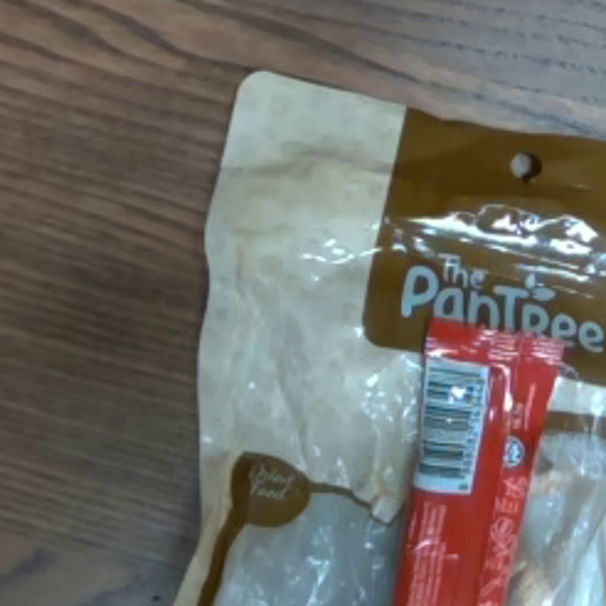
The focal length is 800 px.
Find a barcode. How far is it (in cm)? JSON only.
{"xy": [452, 380], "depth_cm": 19.6}
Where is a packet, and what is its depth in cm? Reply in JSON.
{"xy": [397, 220], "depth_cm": 20.3}
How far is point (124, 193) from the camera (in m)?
0.219
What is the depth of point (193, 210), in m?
0.220
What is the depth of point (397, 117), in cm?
21.2
